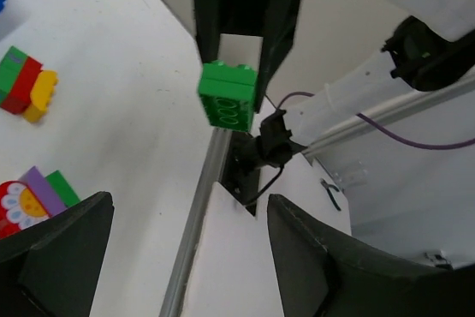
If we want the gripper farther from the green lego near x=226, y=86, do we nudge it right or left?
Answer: left
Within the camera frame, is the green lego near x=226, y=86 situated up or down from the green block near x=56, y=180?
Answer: up
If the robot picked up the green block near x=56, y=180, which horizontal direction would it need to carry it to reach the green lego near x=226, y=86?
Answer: right
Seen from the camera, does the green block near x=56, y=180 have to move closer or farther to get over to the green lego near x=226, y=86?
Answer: closer
